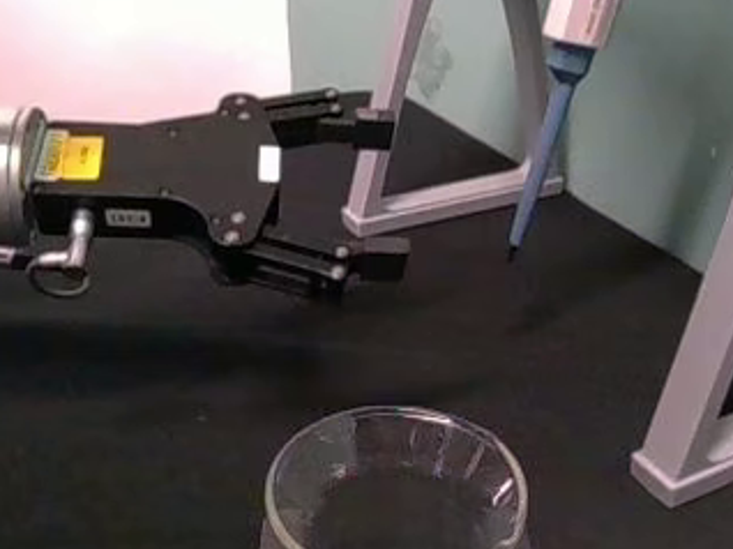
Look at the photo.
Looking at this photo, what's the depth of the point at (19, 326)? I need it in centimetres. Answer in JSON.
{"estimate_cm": 49.6}
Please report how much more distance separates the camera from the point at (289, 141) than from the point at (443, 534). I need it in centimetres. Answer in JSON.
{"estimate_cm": 23.8}
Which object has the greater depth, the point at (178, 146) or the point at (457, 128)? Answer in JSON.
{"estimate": "point at (457, 128)"}
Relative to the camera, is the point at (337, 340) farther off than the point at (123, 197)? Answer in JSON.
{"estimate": true}
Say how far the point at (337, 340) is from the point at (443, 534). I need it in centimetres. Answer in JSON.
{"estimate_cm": 32.0}
